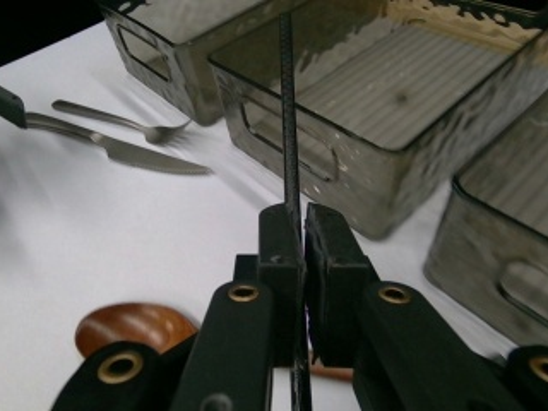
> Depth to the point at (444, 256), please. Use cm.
19 cm
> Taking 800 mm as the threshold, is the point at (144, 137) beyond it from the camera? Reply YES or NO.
NO
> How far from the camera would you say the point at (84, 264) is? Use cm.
25 cm
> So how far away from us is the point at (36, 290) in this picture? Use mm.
239 mm
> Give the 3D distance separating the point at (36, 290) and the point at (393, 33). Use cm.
39 cm
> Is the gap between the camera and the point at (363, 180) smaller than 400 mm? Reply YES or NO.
YES
